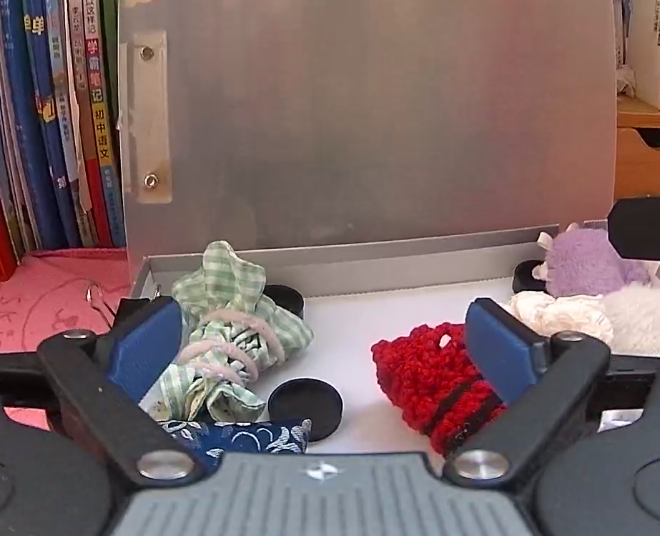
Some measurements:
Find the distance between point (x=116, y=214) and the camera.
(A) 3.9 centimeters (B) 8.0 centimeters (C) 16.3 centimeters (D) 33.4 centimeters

D

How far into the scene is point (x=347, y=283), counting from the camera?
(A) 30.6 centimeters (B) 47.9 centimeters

A

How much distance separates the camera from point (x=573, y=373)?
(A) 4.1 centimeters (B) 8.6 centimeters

B

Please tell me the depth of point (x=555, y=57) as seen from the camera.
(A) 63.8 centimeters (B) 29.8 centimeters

B

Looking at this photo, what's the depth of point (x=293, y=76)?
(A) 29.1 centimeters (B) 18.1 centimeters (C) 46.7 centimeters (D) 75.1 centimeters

A

